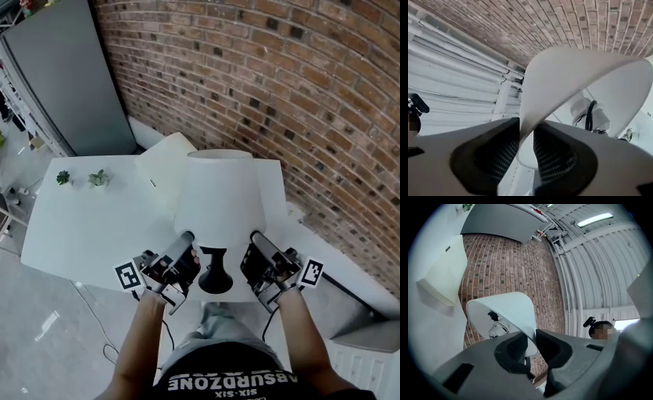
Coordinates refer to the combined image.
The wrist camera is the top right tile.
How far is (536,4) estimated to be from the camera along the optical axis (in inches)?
18.87

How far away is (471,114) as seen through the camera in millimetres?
2193

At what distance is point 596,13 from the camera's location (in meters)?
0.427

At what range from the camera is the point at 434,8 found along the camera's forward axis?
2.107 ft

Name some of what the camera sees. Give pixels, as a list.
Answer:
- shade (584, 72)

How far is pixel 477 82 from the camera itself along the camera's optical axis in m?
2.060

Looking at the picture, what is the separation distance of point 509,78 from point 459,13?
1.584 metres

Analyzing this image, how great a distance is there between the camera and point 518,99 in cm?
330.2

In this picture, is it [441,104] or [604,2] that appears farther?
[441,104]

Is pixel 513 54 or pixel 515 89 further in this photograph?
pixel 515 89

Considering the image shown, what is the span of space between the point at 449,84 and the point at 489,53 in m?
0.864

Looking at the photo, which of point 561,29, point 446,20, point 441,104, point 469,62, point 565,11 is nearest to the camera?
point 565,11

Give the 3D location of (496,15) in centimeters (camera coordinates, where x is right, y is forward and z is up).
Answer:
(-26.7, 66.7, 61.6)

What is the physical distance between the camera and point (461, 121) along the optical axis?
2.031 metres

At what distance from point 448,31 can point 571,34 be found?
4.659 ft

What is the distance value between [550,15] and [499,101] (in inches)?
91.34

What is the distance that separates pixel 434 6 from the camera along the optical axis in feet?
1.965

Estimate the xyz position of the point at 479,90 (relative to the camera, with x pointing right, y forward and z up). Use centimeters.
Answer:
(-104.3, 217.1, 12.9)
